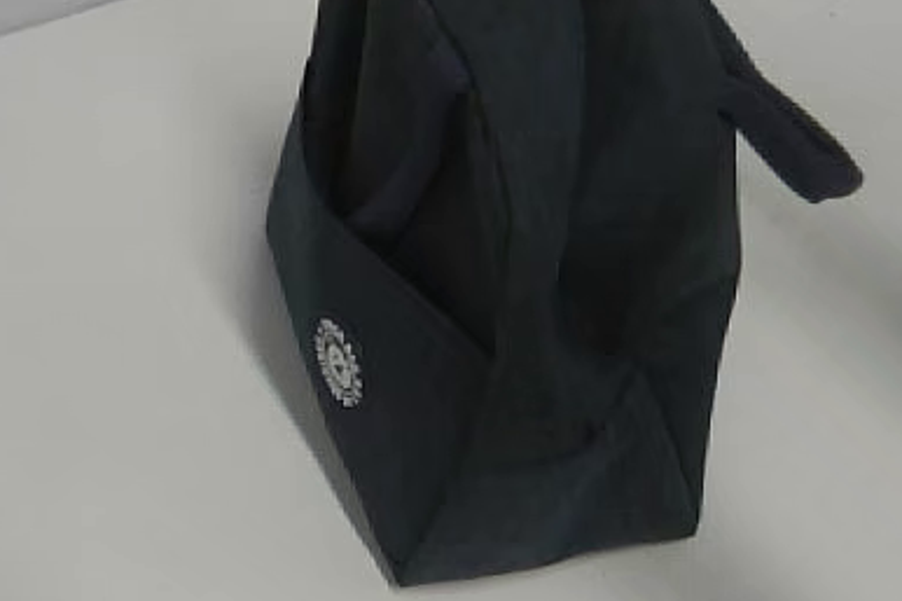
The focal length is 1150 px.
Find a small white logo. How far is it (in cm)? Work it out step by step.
Location: (335, 351)
Opposite edges: (323, 318), (352, 404)
Apparent size = √((352 − 323)² + (404 − 318)²) = 91 px
Physical size ≈ 3.3 cm
Depth = focal length × physical size ÷ apparent size = 1150 × 3.3 ÷ 91 = 41.7 cm
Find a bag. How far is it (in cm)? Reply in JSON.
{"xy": [505, 197], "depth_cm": 32.6}
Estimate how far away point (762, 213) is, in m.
0.54
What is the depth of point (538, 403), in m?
0.36
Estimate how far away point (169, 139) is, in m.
0.58
